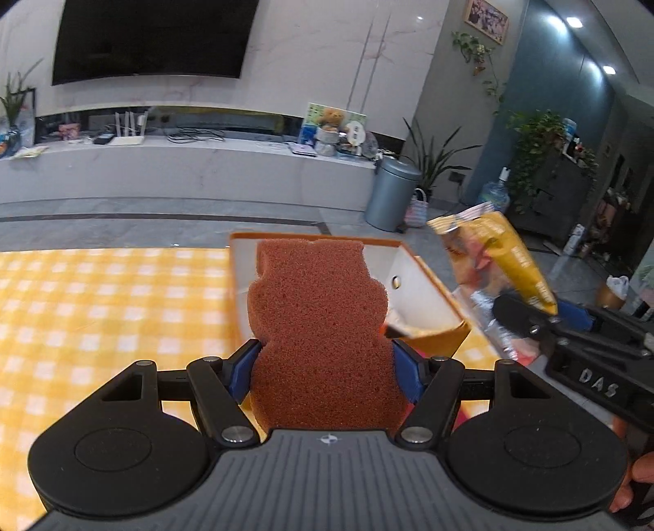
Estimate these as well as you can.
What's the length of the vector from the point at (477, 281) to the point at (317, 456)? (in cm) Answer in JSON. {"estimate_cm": 14.8}
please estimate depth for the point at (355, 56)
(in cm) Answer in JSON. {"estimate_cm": 149.2}
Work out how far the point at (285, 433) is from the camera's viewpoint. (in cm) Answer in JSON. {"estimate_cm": 6.1}
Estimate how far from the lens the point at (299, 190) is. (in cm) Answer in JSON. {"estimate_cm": 171.2}
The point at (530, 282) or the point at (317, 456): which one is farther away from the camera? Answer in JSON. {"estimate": "point at (530, 282)"}
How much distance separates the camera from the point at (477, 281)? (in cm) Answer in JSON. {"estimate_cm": 16.7}
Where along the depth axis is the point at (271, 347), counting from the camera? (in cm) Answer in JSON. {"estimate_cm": 12.5}
